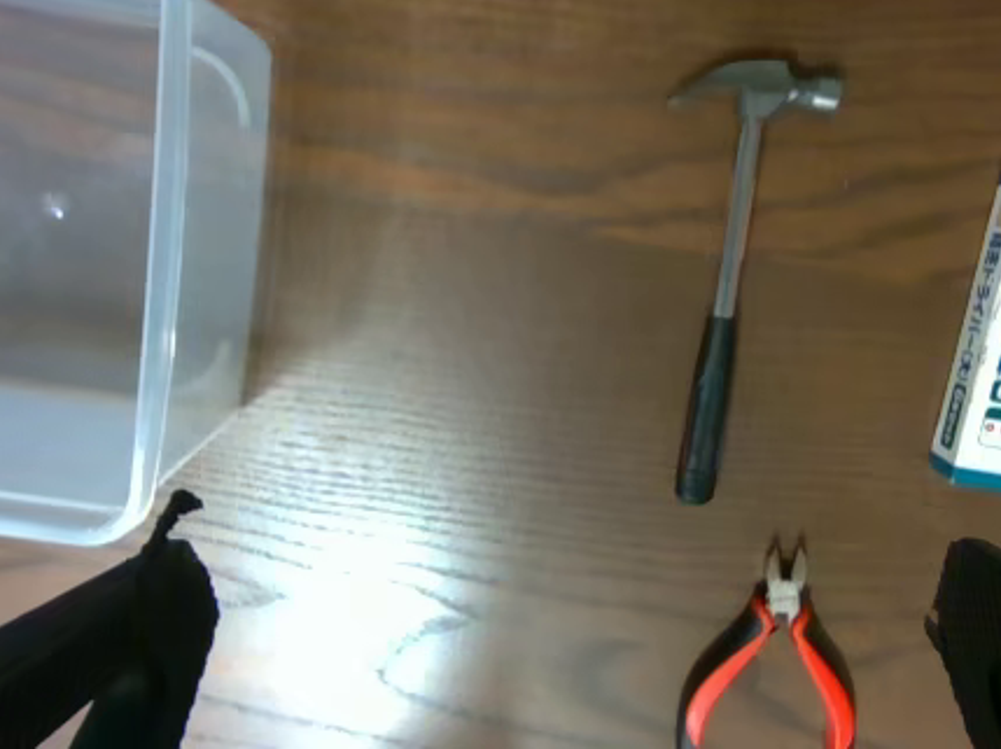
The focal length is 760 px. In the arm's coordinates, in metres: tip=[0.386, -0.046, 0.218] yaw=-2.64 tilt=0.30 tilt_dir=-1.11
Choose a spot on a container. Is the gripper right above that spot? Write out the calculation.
Container: pixel (47, 82)
Going straight down, the gripper lands at: (562, 339)
Gap right in the image ≈ -0.212 m
Gap up in the image ≈ 0.104 m
Image right, in the arm's axes = (cos(yaw), sin(yaw)) = (cos(-2.64), sin(-2.64)) = (-0.877, -0.481)
Image up, in the arm's axes = (-sin(yaw), cos(yaw)) = (0.481, -0.877)
Move = gap right × image right + gap up × image up = -0.212 × (-0.877, -0.481) + 0.104 × (0.481, -0.877) = (0.236, 0.011) m
Target = tip + move = (0.386, -0.046) + (0.236, 0.011) = (0.622, -0.035) m
Length of the move = √(0.236² + 0.011²) = 0.236 m
Lined up (within 0.02 m)? 0.236 ≥ 0.02, so no
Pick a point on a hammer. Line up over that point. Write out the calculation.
Hammer: pixel (773, 87)
Going straight down, the gripper lands at: (562, 339)
Gap right in the image ≈ 0.081 m
Gap up in the image ≈ 0.102 m
Image right, in the arm's axes = (cos(yaw), sin(yaw)) = (cos(-2.64), sin(-2.64)) = (-0.877, -0.481)
Image up, in the arm's axes = (-sin(yaw), cos(yaw)) = (0.481, -0.877)
Move = gap right × image right + gap up × image up = 0.081 × (-0.877, -0.481) + 0.102 × (0.481, -0.877) = (-0.022, -0.128) m
Target = tip + move = (0.386, -0.046) + (-0.022, -0.128) = (0.364, -0.174) m
Length of the move = √((-0.022)² + (-0.128)²) = 0.130 m
Lined up already (within 0.02 m)? 0.130 ≥ 0.02, so no
